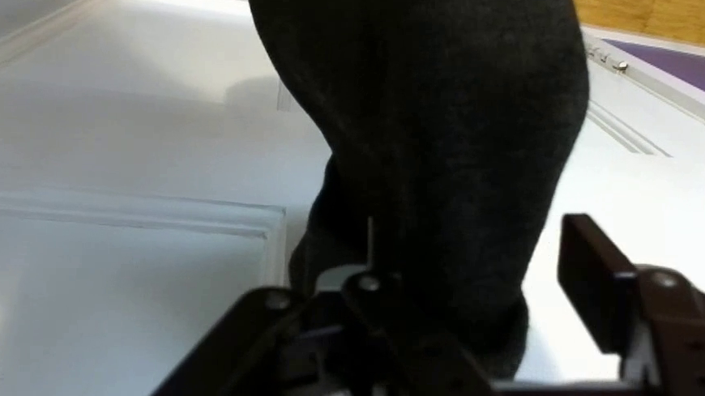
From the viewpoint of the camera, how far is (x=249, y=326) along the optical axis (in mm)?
111

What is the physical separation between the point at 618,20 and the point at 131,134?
3.896 feet

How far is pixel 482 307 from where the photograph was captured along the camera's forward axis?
18.0cm

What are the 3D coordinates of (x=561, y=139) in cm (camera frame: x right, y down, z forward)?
(5.6, -1.6, 15.8)

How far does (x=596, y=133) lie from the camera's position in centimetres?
62.8

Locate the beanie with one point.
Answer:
(439,78)

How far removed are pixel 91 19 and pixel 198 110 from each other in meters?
0.373

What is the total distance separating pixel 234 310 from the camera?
4.62 inches

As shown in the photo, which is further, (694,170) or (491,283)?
(694,170)

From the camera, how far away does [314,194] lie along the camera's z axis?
40.7 centimetres

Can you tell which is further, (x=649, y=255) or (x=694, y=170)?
(x=694, y=170)

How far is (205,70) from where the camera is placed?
67.6 cm

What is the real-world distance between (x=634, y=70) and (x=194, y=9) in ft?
2.309

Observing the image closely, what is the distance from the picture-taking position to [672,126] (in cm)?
69.4

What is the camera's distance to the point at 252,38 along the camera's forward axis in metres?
0.851

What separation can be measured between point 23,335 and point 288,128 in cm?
28.6

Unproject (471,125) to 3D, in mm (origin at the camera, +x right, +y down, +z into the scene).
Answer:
(31, -19, 156)
